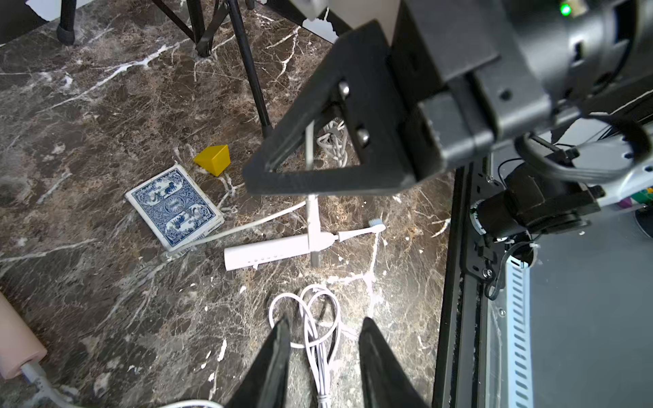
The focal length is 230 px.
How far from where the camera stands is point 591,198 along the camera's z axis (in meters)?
0.25

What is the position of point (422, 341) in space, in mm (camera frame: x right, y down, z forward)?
(132, 174, 296)

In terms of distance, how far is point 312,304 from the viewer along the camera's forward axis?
0.926 ft

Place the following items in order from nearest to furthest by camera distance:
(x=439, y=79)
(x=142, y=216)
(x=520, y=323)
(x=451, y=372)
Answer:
(x=439, y=79)
(x=142, y=216)
(x=451, y=372)
(x=520, y=323)

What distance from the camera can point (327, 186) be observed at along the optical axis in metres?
0.10

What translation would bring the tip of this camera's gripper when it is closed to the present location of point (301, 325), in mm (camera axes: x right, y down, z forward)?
(-23, 91, 175)

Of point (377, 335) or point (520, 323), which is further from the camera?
point (520, 323)

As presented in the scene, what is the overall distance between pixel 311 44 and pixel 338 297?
0.47 meters

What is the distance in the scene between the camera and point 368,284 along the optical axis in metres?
0.31

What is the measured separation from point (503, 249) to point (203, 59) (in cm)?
59.3

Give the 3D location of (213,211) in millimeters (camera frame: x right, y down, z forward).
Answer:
(-131, 16, 279)

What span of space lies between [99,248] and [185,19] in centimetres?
40.7

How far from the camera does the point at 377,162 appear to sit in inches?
3.59

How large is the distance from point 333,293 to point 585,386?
38.3 cm

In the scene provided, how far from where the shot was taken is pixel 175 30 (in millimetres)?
412

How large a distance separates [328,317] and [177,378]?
16.2cm

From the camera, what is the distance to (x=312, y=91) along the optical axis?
105 millimetres

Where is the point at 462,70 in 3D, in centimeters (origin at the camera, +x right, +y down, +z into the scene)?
(3.7, -3.1, 6.0)

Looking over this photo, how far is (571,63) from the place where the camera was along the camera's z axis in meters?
0.08

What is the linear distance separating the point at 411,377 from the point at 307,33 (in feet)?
1.98

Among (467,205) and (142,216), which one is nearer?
(142,216)

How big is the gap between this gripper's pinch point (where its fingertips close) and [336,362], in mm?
212

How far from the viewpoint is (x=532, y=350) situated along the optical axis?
12.80 inches

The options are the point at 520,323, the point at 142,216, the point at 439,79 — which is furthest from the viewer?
the point at 520,323

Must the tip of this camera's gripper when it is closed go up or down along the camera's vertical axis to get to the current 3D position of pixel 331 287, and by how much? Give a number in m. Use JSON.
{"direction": "down", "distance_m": 0.058}

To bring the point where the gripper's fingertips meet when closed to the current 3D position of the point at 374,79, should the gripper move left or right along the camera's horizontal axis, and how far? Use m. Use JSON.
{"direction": "right", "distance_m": 0.022}

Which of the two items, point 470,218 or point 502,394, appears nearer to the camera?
point 502,394
